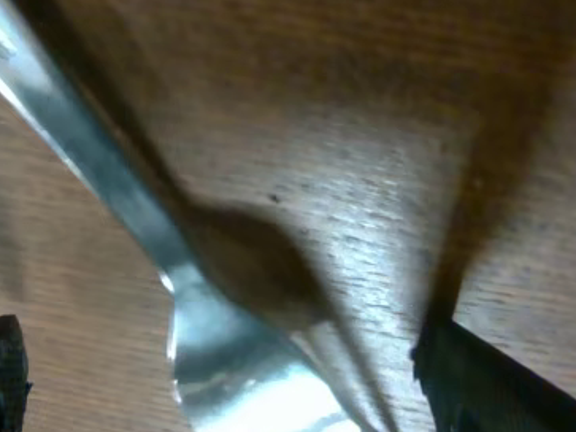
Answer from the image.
side shift to align with the polished steel spoon = Right 0.3 inches
the polished steel spoon distance from viewpoint = 4.0 inches
